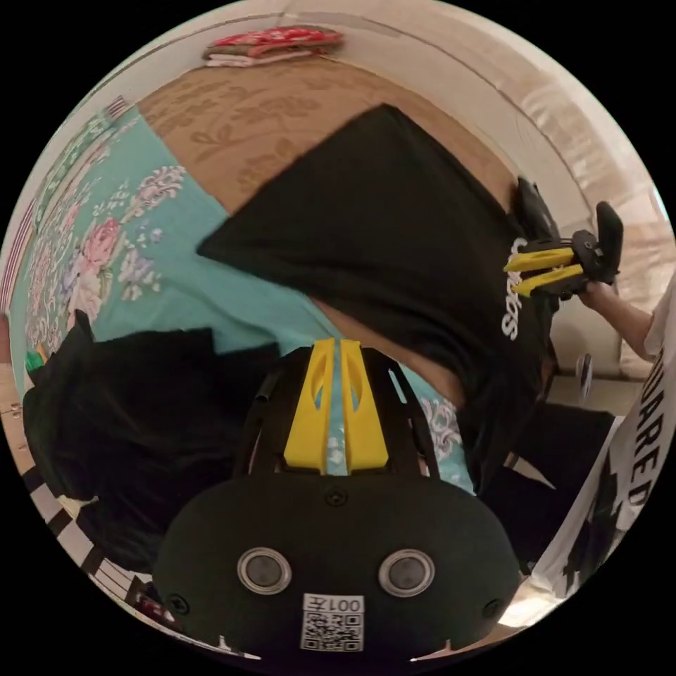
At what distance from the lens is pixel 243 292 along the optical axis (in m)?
0.260

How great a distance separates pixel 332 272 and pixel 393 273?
10.3 cm

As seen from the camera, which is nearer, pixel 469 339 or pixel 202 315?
pixel 202 315

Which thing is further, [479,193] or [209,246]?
[479,193]

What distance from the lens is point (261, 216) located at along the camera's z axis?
26.7 centimetres

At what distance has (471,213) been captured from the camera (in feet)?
1.237

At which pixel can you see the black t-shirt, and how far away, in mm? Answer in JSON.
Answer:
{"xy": [394, 232], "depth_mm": 318}

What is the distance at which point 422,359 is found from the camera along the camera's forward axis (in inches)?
12.98

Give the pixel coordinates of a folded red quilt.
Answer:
(274, 42)

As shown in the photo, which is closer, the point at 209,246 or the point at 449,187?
the point at 209,246

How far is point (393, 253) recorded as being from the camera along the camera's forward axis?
1.033 feet

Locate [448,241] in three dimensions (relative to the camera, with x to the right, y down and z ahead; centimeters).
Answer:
(22.3, -21.5, 34.8)

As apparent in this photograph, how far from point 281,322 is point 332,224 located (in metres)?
0.180

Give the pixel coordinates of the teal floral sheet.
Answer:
(105, 232)

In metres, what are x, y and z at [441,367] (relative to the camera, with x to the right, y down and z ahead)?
(0.183, 0.043, 0.338)

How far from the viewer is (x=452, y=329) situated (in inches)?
13.06

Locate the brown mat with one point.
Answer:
(232, 120)

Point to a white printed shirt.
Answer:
[633, 458]

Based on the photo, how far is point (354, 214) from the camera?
0.302m

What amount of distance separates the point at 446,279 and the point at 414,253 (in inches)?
3.23

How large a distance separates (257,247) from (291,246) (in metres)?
0.052

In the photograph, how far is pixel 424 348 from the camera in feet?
1.059
